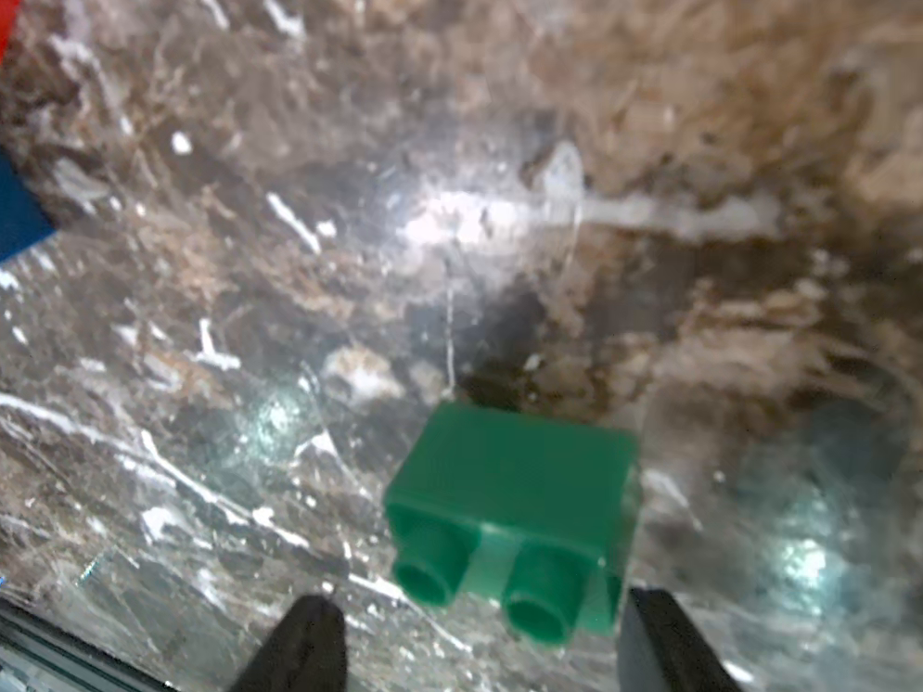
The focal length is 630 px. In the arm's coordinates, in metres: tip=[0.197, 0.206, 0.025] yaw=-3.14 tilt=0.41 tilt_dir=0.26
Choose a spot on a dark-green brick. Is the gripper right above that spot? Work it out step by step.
Dark-green brick: pixel (516, 486)
Spot straight below the gripper: (526, 527)
Gap right in the picture ≈ 0.003 m
Gap up in the picture ≈ 0.027 m
Picture right, in the arm's axes = (cos(yaw), sin(yaw)) = (cos(-3.14), sin(-3.14)) = (-1.000, -0.002)
Picture up, in the arm's axes = (-sin(yaw), cos(yaw)) = (0.002, -1.000)
Move = gap right · picture right + gap up · picture up = 0.003 · (-1.000, -0.002) + 0.027 · (0.002, -1.000) = (-0.003, -0.027) m
New position = tip + move = (0.197, 0.206) + (-0.003, -0.027) = (0.194, 0.179) m
Length of the move = √((-0.003)² + (-0.027)²) = 0.027 m
Lined up (within 0.02 m)? 0.027 ≥ 0.02, so no
